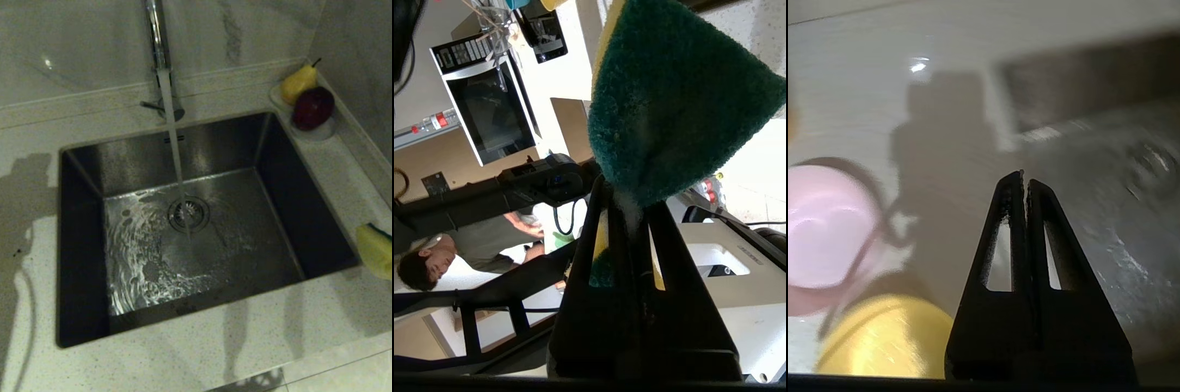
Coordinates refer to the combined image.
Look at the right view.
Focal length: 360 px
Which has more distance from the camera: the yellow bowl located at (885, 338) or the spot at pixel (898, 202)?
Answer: The spot at pixel (898, 202).
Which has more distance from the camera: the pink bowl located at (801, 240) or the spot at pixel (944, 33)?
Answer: The spot at pixel (944, 33).
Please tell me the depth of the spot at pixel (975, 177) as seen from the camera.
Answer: 35.3 cm.
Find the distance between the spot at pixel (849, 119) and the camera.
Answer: 36.3 cm.
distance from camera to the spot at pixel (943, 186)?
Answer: 34.9 cm.
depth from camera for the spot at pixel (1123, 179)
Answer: 36.2 cm.
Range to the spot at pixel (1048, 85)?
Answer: 38.9 cm.
